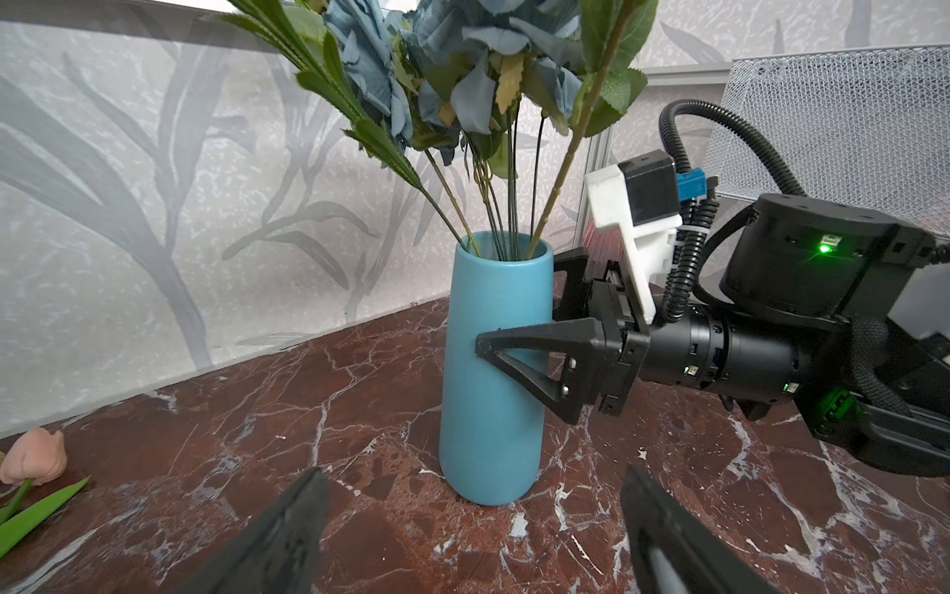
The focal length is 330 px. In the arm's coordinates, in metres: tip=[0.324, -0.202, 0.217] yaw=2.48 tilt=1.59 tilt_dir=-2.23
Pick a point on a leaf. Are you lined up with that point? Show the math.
Leaf: at (512, 65)
Where the gripper would land if it went straight down: below the picture
Gap right in the picture ≈ 0.020 m
Gap up in the picture ≈ 0.135 m
Picture right, in the arm's axes = (cos(yaw), sin(yaw)) = (cos(2.48), sin(2.48)) = (-0.789, 0.614)
Picture up, in the arm's axes = (-sin(yaw), cos(yaw)) = (-0.614, -0.789)
Move = gap right · picture right + gap up · picture up = 0.020 · (-0.789, 0.614) + 0.135 · (-0.614, -0.789) = (-0.099, -0.094) m
Goal = tip + move = (0.324, -0.202) + (-0.099, -0.094) = (0.225, -0.296) m
Length of the move = √((-0.099)² + (-0.094)²) = 0.137 m
Lined up (within 0.02 m)? 0.137 ≥ 0.02, so no
